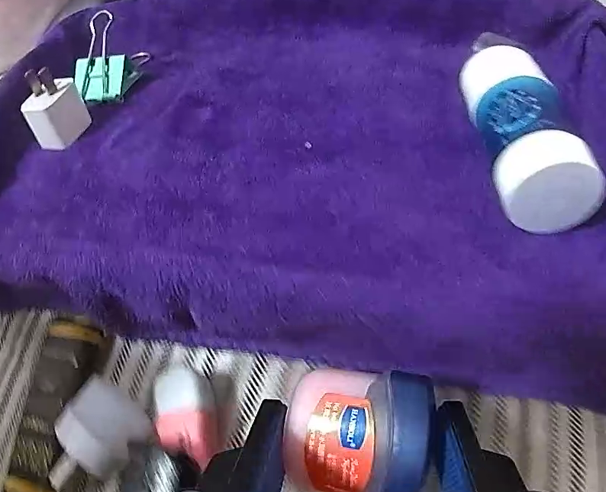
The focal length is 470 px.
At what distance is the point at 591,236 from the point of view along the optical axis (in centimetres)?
14.4

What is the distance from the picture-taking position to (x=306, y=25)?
0.250m

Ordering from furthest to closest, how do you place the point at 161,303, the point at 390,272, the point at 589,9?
the point at 589,9 → the point at 390,272 → the point at 161,303

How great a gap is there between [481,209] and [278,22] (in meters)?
0.171

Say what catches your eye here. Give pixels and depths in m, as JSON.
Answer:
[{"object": "jar", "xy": [352, 439], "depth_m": 0.097}]

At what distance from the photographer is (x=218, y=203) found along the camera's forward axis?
177mm

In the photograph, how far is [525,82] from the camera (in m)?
0.150

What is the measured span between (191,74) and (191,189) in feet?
0.317

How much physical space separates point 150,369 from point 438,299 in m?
0.092

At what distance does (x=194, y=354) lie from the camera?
0.141 metres

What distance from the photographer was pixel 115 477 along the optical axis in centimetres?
11.8

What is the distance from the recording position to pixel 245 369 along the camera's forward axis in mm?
136

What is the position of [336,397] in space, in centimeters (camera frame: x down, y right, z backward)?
(3.5, 0.7, -10.4)

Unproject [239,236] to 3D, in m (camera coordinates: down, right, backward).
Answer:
(-0.003, -0.022, -0.165)

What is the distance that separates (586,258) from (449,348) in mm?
73

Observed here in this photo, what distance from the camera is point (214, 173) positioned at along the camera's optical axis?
18.8cm

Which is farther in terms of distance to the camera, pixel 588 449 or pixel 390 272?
pixel 390 272

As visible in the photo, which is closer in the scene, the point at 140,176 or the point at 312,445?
the point at 312,445
